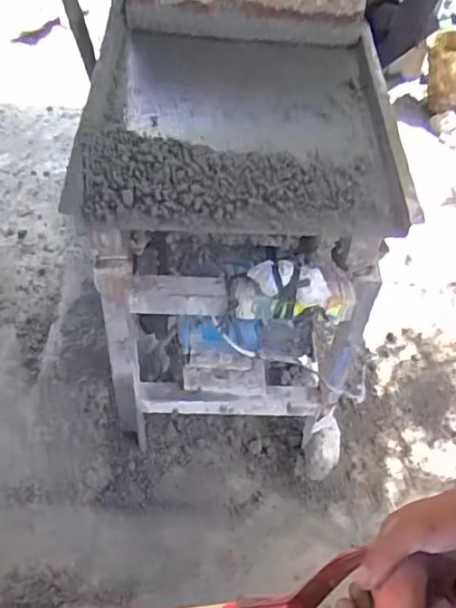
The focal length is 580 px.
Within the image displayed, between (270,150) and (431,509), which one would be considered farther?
(270,150)

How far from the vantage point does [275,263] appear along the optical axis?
3.638 feet

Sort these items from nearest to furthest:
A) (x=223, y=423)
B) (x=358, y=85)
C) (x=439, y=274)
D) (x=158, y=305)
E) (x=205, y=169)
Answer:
1. (x=205, y=169)
2. (x=158, y=305)
3. (x=358, y=85)
4. (x=223, y=423)
5. (x=439, y=274)

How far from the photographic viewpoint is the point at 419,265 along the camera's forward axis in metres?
2.176

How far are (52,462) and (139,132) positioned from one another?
901mm

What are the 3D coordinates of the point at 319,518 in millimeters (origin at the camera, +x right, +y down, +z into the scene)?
(237, 555, 1414)

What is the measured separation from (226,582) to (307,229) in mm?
831

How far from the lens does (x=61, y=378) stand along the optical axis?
1.714 m

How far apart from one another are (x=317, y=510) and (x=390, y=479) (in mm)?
252

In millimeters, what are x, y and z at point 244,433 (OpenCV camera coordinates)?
(48, 373, 1602)

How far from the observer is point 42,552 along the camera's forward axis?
1.309 metres

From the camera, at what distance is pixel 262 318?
3.808 feet

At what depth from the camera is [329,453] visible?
1.480m

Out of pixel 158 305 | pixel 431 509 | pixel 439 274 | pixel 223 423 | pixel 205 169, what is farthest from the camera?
pixel 439 274

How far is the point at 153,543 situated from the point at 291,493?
1.269 ft

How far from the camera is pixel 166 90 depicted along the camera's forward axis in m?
1.158

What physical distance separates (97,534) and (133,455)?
246 millimetres

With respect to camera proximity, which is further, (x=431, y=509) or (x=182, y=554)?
(x=182, y=554)

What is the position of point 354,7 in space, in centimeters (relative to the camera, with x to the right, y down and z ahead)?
(26.2, -59.5, 131.6)

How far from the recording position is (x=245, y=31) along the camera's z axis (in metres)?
1.294

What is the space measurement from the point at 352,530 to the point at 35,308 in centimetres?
121.8

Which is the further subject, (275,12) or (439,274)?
(439,274)

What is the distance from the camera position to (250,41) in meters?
1.299
